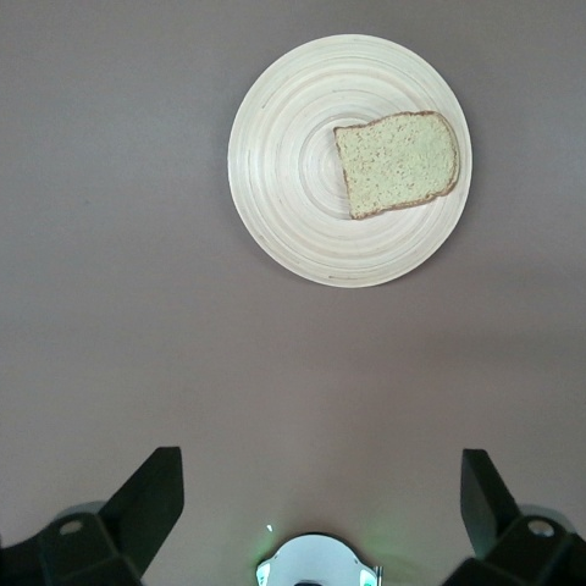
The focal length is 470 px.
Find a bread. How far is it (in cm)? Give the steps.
Location: (401, 158)
Edges: (343, 174), (456, 148)
Span in pixels = √((456 - 343)² + (174 - 148)²) = 116 px
True span ≈ 14.1 cm
Distance = focal length × true span / span in pixels = 470 × 14.1 / 116 = 57.1 cm
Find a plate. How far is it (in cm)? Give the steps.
Location: (343, 79)
Edges: (263, 73), (437, 247)
Span in pixels = √((437 - 263)² + (247 - 73)²) = 246 px
True span ≈ 30.2 cm
Distance = focal length × true span / span in pixels = 470 × 30.2 / 246 = 57.7 cm
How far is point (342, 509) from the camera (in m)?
0.724
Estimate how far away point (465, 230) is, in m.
0.634
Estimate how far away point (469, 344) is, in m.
0.662
